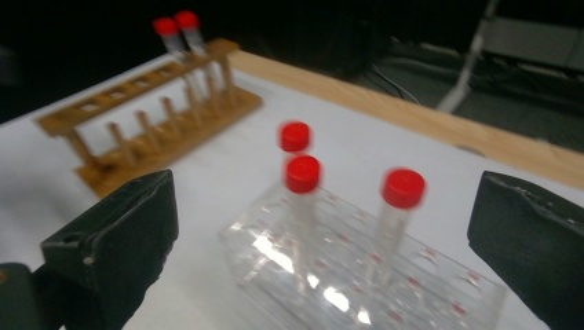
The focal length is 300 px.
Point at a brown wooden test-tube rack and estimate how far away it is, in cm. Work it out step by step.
Pixel: (145, 153)
Edge pixels: (77, 154), (232, 82)
Apparent size = sqrt((232 - 77)^2 + (154 - 82)^2) = 171 px
Physical size ≈ 19.1 cm
Depth = focal length * physical size / apparent size = 300 * 19.1 / 171 = 33.5 cm
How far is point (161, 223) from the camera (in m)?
0.08
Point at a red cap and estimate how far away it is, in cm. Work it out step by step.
Pixel: (402, 193)
Edge pixels: (384, 182), (422, 195)
Apparent size = sqrt((422 - 384)^2 + (195 - 182)^2) = 40 px
Physical size ≈ 1.9 cm
Depth = focal length * physical size / apparent size = 300 * 1.9 / 40 = 14.2 cm
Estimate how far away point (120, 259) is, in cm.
6.3
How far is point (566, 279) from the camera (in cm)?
6.2
